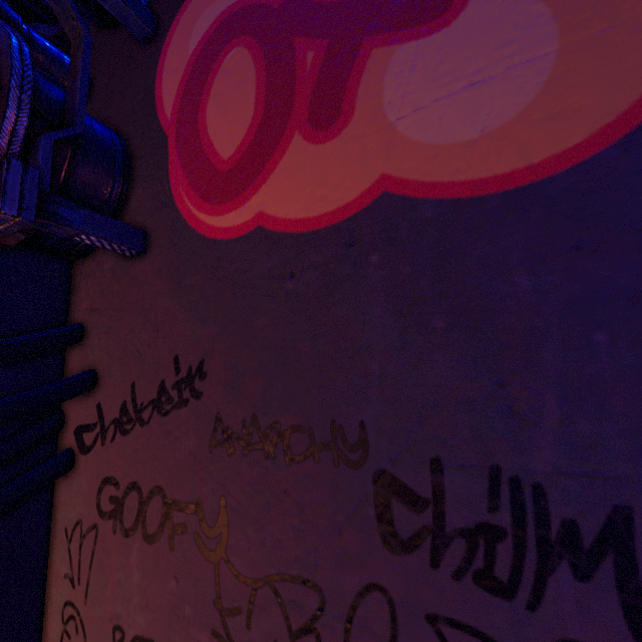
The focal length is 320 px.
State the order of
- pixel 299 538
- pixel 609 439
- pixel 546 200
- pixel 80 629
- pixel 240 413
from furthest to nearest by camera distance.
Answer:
pixel 80 629, pixel 240 413, pixel 299 538, pixel 546 200, pixel 609 439

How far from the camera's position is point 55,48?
3211mm

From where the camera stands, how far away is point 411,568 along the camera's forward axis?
1.57 m

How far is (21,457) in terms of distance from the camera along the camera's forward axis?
2.70 metres

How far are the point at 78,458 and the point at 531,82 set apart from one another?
413 cm

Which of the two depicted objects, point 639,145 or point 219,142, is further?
point 219,142

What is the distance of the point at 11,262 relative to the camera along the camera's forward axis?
9.06 ft

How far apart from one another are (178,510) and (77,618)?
1.43 meters

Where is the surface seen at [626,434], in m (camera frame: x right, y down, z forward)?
(1.23, 0.46, 1.30)

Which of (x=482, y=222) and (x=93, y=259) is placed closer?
(x=482, y=222)

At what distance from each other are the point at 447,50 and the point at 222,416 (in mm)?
2606

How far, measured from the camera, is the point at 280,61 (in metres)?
2.34

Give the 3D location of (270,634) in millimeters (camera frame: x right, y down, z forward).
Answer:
(-291, 1801, 1844)

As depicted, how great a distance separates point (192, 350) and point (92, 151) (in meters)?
1.91

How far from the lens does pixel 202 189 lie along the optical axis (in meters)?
2.53

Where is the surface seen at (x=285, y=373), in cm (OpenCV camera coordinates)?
(-22, 33, 201)

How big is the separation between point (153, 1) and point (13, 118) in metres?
2.16

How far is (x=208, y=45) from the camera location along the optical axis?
271 centimetres

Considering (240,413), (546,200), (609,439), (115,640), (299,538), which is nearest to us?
(609,439)

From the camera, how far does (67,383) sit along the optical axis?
261 cm

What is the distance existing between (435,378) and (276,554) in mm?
1395

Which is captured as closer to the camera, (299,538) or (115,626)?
(299,538)

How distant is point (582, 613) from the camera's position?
50.8 inches
